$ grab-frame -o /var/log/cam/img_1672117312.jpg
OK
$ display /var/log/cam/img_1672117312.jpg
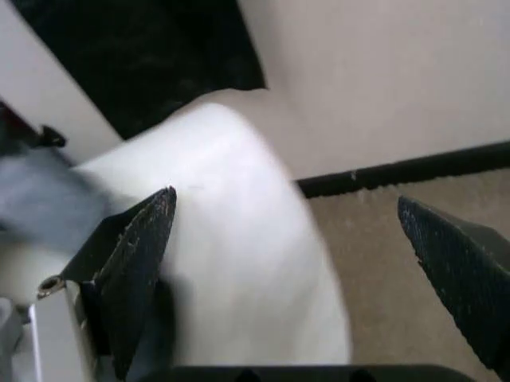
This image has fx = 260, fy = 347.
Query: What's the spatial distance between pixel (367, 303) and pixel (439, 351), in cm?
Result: About 12.0 cm.
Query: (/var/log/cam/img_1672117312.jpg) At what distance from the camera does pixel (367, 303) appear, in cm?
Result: About 49.4 cm.
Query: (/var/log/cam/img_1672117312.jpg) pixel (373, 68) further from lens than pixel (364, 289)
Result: No.
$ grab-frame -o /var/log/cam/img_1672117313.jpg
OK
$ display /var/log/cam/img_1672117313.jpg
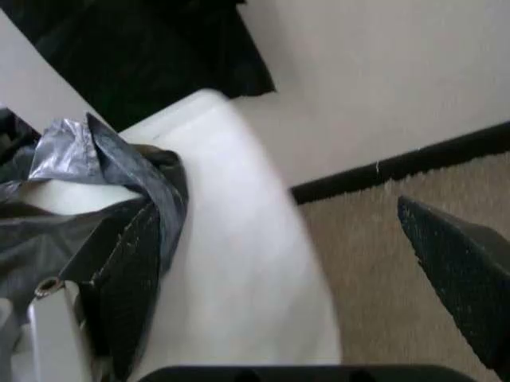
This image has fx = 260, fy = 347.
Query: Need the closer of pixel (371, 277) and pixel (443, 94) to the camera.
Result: Pixel (443, 94).
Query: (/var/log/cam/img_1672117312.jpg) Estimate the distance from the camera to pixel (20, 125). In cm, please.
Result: About 68.5 cm.
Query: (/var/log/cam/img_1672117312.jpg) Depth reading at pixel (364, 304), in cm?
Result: About 49.5 cm.
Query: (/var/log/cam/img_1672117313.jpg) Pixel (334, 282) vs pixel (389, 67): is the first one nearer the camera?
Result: No.
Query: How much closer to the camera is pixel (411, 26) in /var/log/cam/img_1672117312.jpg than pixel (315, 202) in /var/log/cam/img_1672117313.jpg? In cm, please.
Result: 32.4 cm.
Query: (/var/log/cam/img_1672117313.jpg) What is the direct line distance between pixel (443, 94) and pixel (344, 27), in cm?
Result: About 18.4 cm.
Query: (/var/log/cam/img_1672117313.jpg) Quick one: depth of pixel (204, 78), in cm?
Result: About 45.0 cm.
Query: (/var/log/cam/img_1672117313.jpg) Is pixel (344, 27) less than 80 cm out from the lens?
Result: Yes.
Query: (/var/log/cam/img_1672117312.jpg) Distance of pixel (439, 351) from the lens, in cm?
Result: About 40.9 cm.
